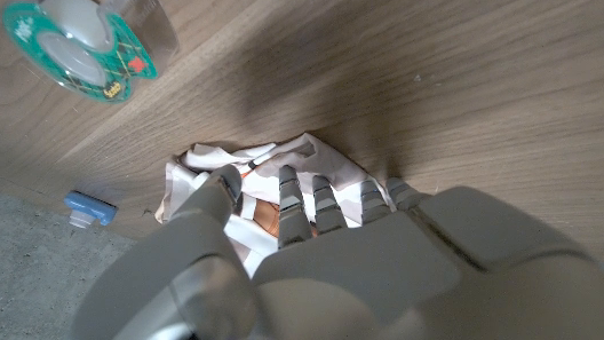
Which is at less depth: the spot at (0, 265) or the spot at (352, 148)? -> the spot at (352, 148)
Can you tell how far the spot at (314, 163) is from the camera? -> roughly 17.4 centimeters
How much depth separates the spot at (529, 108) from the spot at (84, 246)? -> roughly 63.5 centimeters
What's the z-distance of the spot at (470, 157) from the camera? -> roughly 16.6 centimeters
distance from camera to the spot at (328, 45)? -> roughly 11.9 centimeters
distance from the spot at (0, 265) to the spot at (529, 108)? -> roughly 103.1 centimeters
